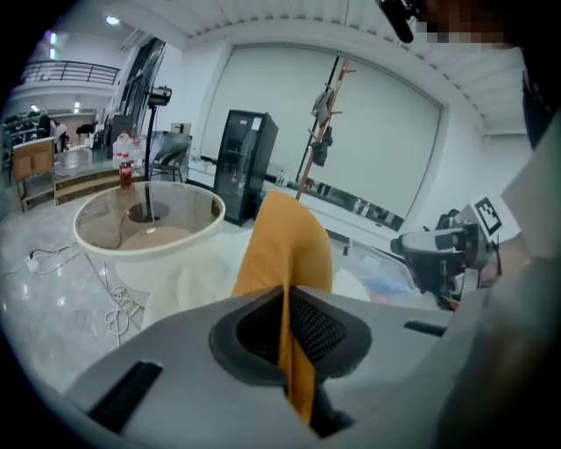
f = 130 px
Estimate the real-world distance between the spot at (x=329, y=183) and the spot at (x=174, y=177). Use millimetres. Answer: 2107 mm
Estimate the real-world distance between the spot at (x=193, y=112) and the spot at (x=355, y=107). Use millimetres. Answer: 2350 mm
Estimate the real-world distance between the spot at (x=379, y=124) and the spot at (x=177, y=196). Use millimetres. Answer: 2239 mm
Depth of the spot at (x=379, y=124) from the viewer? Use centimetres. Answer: 124.8 cm
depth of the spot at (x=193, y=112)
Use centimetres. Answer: 147.7 cm
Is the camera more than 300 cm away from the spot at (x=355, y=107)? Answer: no
